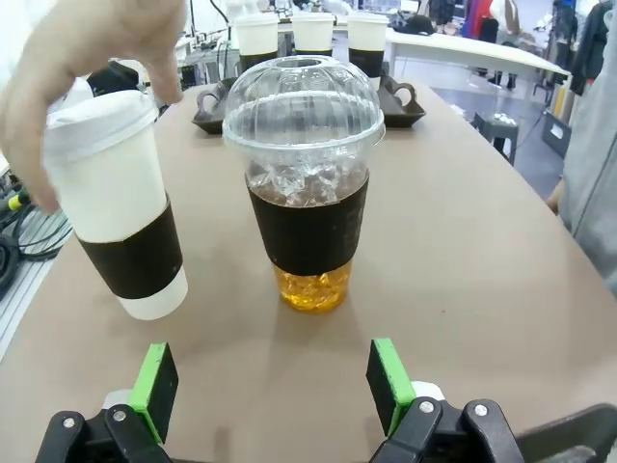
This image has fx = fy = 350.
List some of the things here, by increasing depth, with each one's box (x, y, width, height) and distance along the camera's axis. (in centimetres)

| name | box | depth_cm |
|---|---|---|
| clear plastic cup | [223, 56, 162, 256] | 15.8 |
| dark serving tray | [378, 75, 48, 53] | 51.7 |
| dark serving tray | [192, 77, 45, 58] | 57.9 |
| white table | [387, 28, 183, 50] | 155.0 |
| black cap | [398, 14, 37, 22] | 166.7 |
| gray stool | [471, 113, 48, 53] | 189.9 |

